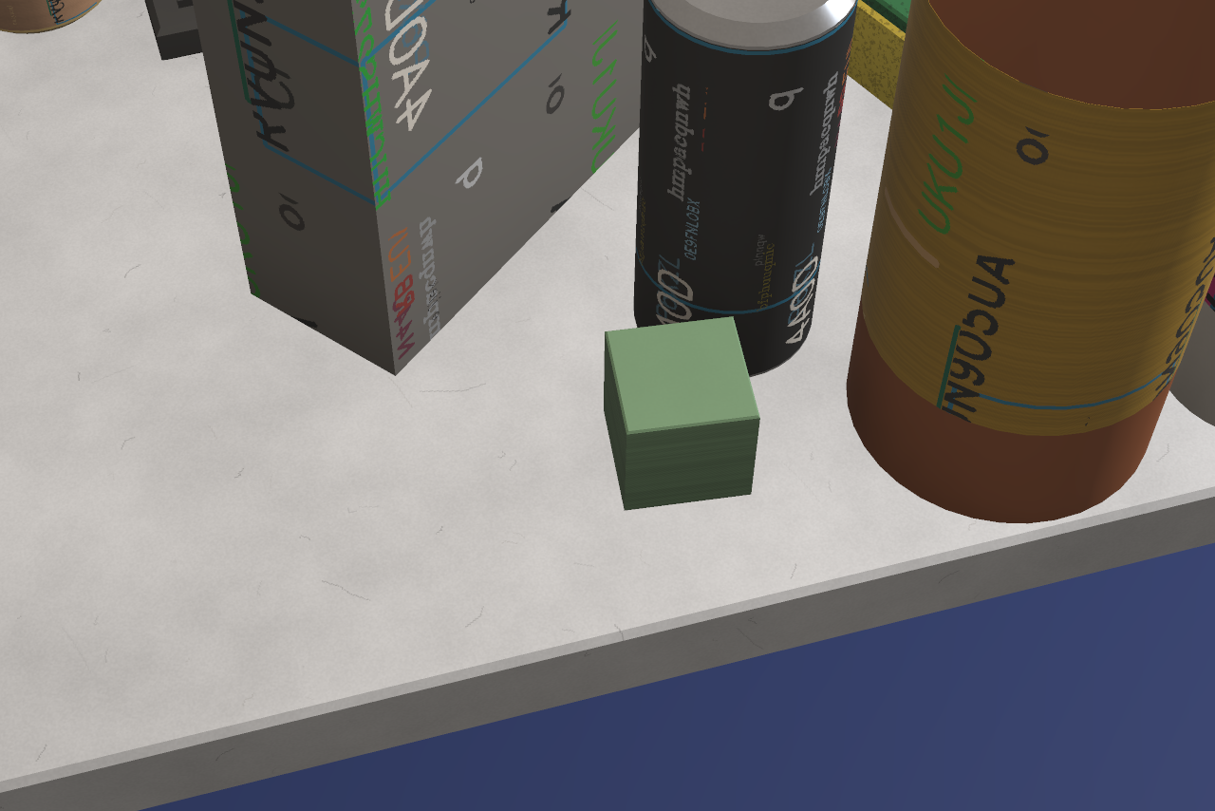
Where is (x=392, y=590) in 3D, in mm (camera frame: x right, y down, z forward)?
(-58, 49, 522)

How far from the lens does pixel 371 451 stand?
0.551 meters

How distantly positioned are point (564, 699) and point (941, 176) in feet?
0.581

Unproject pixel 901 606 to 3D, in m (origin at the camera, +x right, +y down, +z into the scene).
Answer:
(0.082, 0.056, 0.545)

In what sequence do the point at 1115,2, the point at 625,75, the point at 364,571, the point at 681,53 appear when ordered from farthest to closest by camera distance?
the point at 625,75 → the point at 364,571 → the point at 681,53 → the point at 1115,2

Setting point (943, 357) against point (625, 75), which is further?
point (625, 75)

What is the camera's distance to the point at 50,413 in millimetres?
558

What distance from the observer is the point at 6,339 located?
1.886 ft

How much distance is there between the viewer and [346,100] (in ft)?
1.594

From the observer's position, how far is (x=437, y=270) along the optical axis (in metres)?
0.558

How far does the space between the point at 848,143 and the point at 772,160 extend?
141 mm

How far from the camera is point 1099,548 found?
21.71 inches

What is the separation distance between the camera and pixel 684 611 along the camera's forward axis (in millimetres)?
519

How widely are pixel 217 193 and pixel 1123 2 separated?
1.033 ft

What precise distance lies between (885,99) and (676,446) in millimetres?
177

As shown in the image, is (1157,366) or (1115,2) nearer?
(1115,2)

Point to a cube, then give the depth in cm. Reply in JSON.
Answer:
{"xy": [680, 412], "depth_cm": 51.5}

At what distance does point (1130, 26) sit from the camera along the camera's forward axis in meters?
0.399
